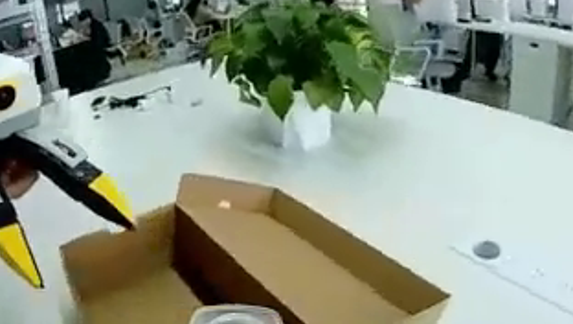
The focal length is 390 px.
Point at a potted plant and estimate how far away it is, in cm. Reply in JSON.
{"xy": [298, 57], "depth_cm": 66.4}
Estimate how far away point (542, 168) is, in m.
0.57
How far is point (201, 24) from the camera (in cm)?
533.1
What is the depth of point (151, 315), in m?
0.41
